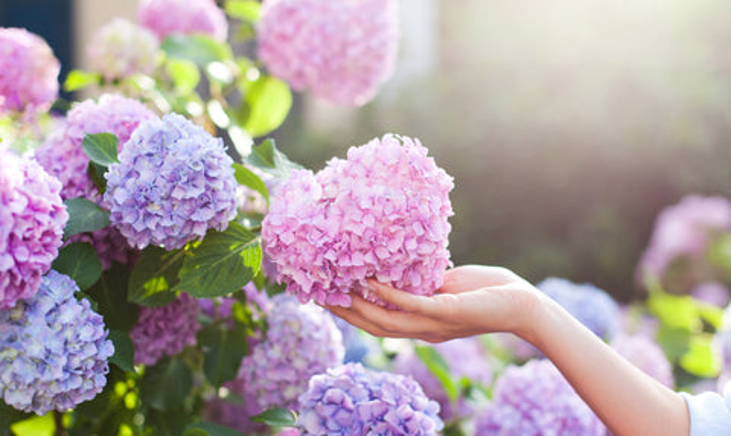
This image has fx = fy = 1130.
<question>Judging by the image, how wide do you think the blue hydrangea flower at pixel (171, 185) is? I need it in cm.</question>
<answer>13.1 cm</answer>
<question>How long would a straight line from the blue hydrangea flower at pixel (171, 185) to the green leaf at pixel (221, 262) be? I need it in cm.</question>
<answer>9.5 cm</answer>
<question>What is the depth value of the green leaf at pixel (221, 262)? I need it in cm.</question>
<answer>113.6 cm</answer>
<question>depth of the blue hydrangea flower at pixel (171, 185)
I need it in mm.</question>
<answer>1105 mm</answer>
